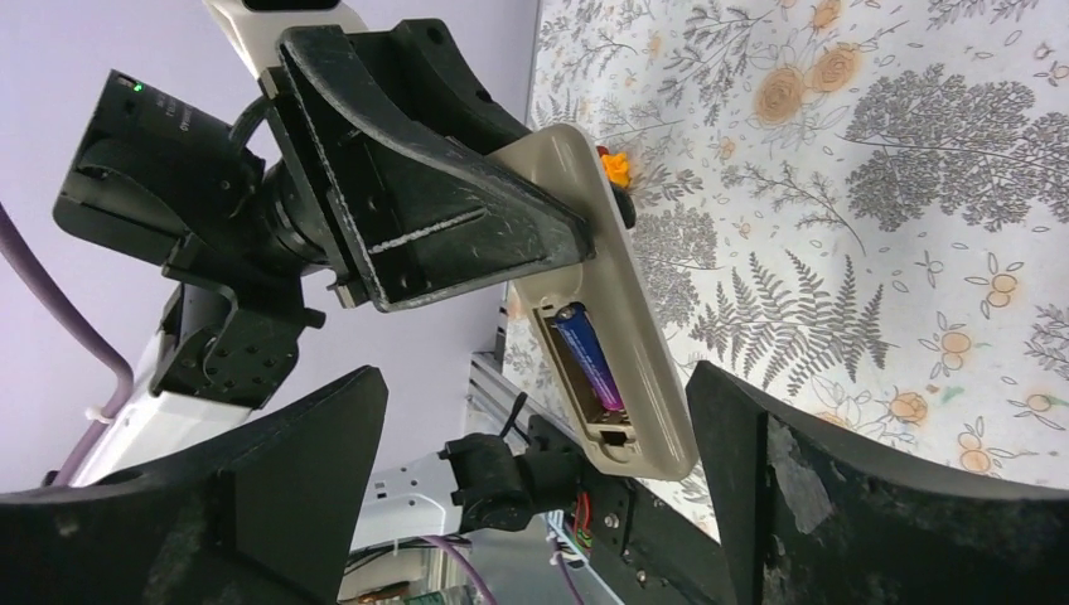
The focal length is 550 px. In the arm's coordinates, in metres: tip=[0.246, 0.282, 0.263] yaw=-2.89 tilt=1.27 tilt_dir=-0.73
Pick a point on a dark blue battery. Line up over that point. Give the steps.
Dark blue battery: at (572, 320)
Where the gripper would land: (984, 354)
Gap right in the image ≈ -0.021 m
Gap up in the image ≈ 0.016 m
Image right, in the arm's axes = (cos(yaw), sin(yaw)) = (cos(-2.89), sin(-2.89)) = (-0.969, -0.249)
Image up, in the arm's axes = (-sin(yaw), cos(yaw)) = (0.249, -0.969)
Move = gap right · image right + gap up · image up = -0.021 · (-0.969, -0.249) + 0.016 · (0.249, -0.969) = (0.024, -0.010) m
New position = tip + move = (0.246, 0.282) + (0.024, -0.010) = (0.270, 0.272) m
Distance to move = √(0.024² + (-0.010)²) = 0.026 m
Lined up to begin with (within 0.02 m)? 0.026 ≥ 0.02, so no
